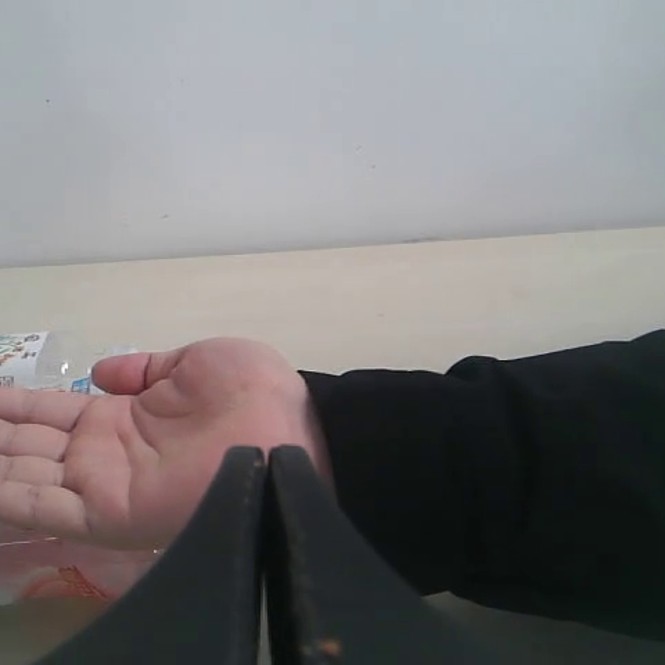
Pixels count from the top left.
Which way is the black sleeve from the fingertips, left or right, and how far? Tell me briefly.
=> For the black sleeve: 8.6 centimeters right.
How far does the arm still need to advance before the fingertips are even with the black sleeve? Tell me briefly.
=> 8.3 centimeters forward.
